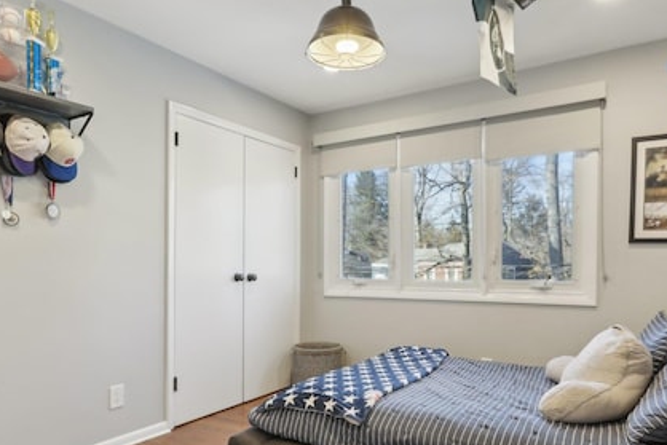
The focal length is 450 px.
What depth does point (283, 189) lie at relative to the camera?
4003 mm

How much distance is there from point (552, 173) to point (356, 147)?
162 centimetres

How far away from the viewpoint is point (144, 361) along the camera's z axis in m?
2.81

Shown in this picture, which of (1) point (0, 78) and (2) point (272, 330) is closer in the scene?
(1) point (0, 78)

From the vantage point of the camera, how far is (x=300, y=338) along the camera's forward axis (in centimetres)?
414

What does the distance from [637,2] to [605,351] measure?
1863 millimetres

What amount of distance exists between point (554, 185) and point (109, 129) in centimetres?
291

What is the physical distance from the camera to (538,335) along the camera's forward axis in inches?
119

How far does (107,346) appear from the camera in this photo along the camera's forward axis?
2.63m

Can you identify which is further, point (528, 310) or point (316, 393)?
point (528, 310)

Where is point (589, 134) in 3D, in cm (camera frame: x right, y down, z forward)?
(170, -57, 298)

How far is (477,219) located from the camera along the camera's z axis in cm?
344

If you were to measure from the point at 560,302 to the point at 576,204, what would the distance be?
68cm

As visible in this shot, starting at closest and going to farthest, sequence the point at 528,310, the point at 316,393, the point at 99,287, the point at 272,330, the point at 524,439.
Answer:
the point at 524,439
the point at 316,393
the point at 99,287
the point at 528,310
the point at 272,330

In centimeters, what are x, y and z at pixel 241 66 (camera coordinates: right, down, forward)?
(-64, -109, 332)

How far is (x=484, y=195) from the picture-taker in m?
3.40

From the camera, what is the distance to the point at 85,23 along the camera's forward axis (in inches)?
105

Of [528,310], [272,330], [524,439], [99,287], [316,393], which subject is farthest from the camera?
[272,330]

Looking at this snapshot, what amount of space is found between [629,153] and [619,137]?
12cm

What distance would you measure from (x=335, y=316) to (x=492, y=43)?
260 centimetres

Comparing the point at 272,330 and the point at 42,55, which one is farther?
the point at 272,330

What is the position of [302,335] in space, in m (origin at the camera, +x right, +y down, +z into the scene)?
(-0.29, 1.07, 4.14)

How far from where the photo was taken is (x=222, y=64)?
330 cm
